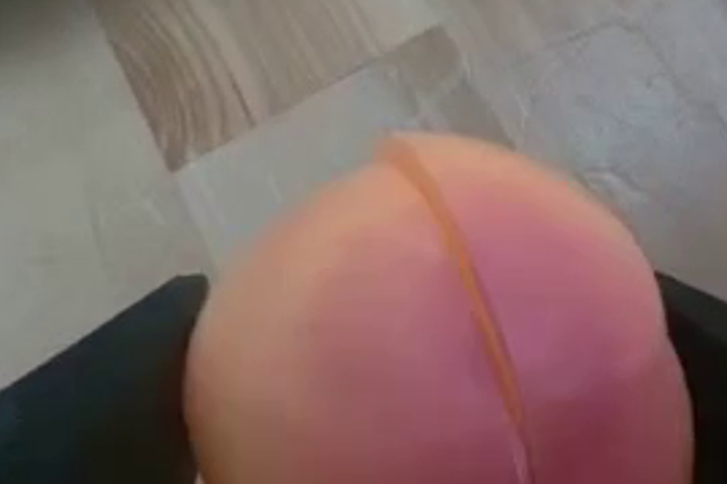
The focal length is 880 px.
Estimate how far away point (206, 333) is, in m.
0.085
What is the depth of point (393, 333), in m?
0.074
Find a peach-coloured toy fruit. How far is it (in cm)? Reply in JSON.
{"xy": [441, 406], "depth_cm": 7.1}
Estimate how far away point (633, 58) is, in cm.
11.7
